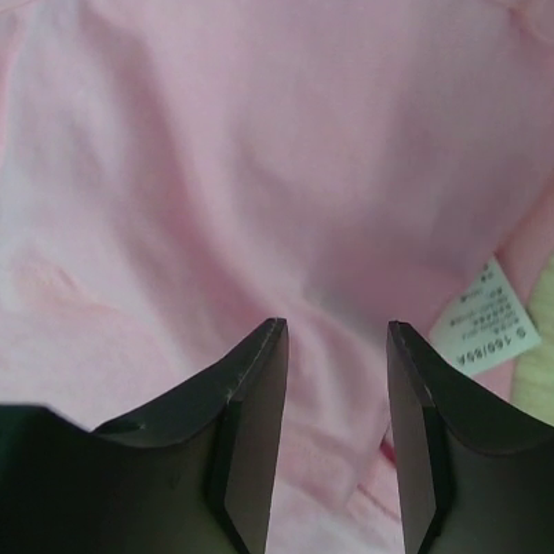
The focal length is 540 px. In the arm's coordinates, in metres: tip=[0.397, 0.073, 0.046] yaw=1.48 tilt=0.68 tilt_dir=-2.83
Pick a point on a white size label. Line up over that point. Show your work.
White size label: at (484, 328)
Where the gripper would land: (366, 298)
Gap right in the image: about 0.039 m
Gap up in the image: about -0.006 m
Image right, in the arm's axes = (cos(yaw), sin(yaw)) = (cos(1.48), sin(1.48)) = (0.091, 0.996)
Image up, in the arm's axes = (-sin(yaw), cos(yaw)) = (-0.996, 0.091)
Move = gap right * image right + gap up * image up = 0.039 * (0.091, 0.996) + (-0.006) * (-0.996, 0.091) = (0.010, 0.038) m
Target = tip + move = (0.397, 0.073) + (0.010, 0.038) = (0.407, 0.111) m
Distance to move = sqrt(0.010^2 + 0.038^2) = 0.039 m
Lined up already (within 0.02 m)? 0.039 >= 0.02, so no
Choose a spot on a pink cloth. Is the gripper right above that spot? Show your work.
Pink cloth: at (174, 142)
Where the gripper would land: (366, 298)
Gap right in the image: about -0.069 m
Gap up in the image: about 0.050 m
Image right, in the arm's axes = (cos(yaw), sin(yaw)) = (cos(1.48), sin(1.48)) = (0.091, 0.996)
Image up, in the arm's axes = (-sin(yaw), cos(yaw)) = (-0.996, 0.091)
Move = gap right * image right + gap up * image up = -0.069 * (0.091, 0.996) + 0.050 * (-0.996, 0.091) = (-0.056, -0.064) m
Target = tip + move = (0.397, 0.073) + (-0.056, -0.064) = (0.341, 0.009) m
Distance to move = sqrt((-0.056)^2 + (-0.064)^2) = 0.085 m
Lined up (within 0.02 m)? 0.085 >= 0.02, so no
